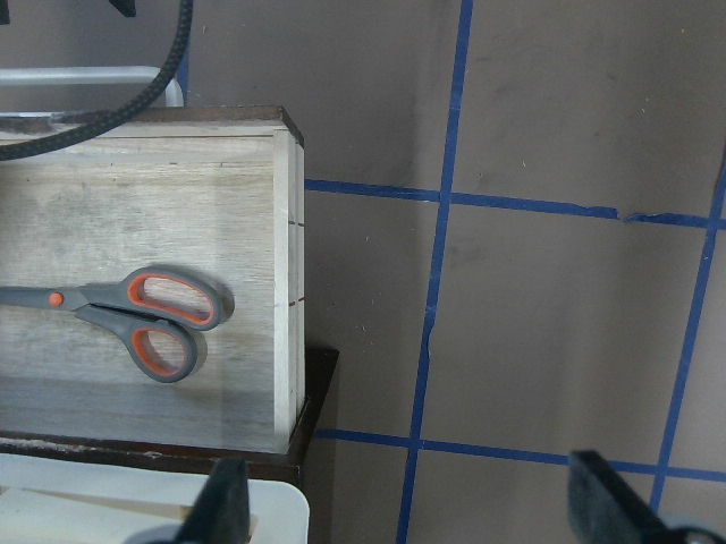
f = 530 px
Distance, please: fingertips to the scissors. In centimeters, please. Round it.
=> 27 cm.
